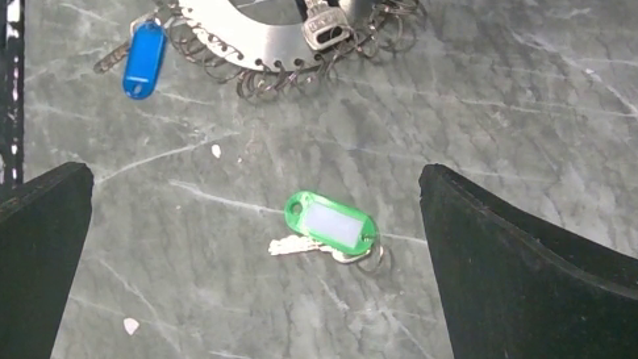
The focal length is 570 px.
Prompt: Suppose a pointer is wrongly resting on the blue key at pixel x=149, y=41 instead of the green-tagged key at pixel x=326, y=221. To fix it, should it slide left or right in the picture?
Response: right

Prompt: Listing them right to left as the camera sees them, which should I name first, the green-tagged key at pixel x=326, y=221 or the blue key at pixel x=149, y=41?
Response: the green-tagged key

